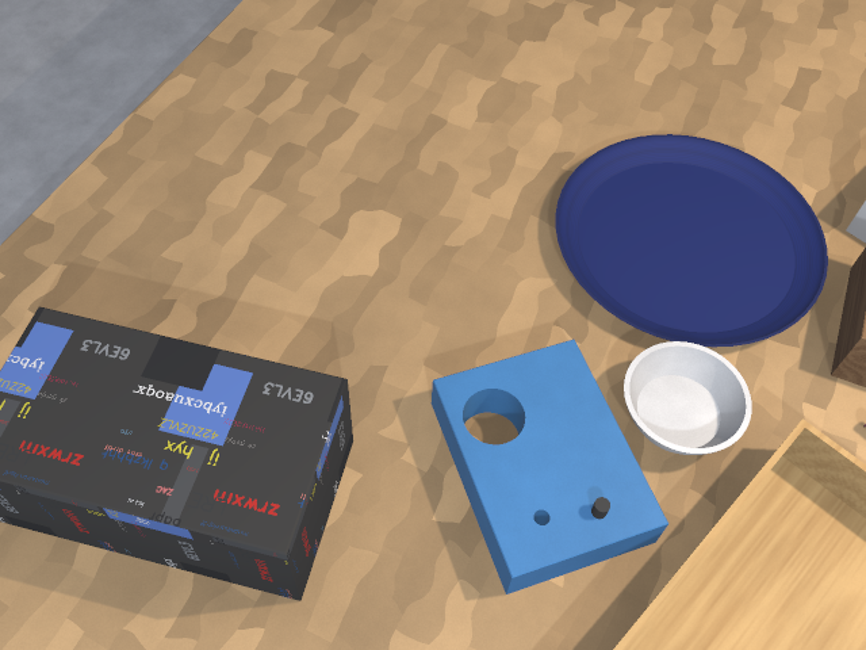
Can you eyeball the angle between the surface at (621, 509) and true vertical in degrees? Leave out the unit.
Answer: 90
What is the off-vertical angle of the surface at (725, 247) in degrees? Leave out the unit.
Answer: 90
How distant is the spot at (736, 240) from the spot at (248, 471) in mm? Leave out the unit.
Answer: 316
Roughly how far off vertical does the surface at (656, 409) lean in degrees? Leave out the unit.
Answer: 90
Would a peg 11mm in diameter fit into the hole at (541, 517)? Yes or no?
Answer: no
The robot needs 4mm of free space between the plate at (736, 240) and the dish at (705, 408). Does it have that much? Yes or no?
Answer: yes
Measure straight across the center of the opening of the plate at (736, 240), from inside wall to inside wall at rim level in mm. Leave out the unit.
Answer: 152
